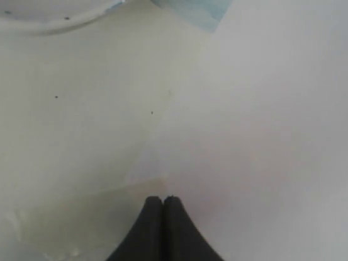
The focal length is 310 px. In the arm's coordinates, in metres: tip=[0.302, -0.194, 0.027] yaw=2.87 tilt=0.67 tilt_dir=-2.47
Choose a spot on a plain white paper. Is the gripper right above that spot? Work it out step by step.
Plain white paper: pixel (273, 158)
Spot straight below the gripper: (163, 219)
Gap right in the picture ≈ 0.054 m
Gap up in the picture ≈ 0.026 m
Picture right, in the arm's axes = (cos(yaw), sin(yaw)) = (cos(2.87), sin(2.87)) = (-0.963, 0.268)
Picture up, in the arm's axes = (-sin(yaw), cos(yaw)) = (-0.268, -0.963)
Move = gap right × picture right + gap up × picture up = 0.054 × (-0.963, 0.268) + 0.026 × (-0.268, -0.963) = (-0.059, -0.011) m
New position = tip + move = (0.302, -0.194) + (-0.059, -0.011) = (0.243, -0.205) m
Length of the move = √((-0.059)² + (-0.011)²) = 0.060 m
Lined up (within 0.02 m)? 0.060 ≥ 0.02, so no
